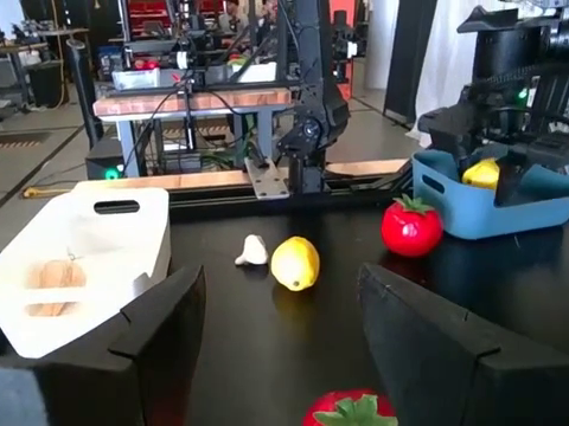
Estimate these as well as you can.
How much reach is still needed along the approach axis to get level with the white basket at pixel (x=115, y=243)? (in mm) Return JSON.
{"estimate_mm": 350}
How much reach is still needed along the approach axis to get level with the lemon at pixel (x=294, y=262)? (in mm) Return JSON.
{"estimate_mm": 263}
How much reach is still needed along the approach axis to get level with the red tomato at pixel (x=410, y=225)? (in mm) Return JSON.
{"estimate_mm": 310}
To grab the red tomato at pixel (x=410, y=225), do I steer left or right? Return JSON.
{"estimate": "right"}
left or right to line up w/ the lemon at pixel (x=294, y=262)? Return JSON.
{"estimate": "right"}
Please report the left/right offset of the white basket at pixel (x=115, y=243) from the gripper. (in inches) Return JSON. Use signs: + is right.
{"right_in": -7.3}
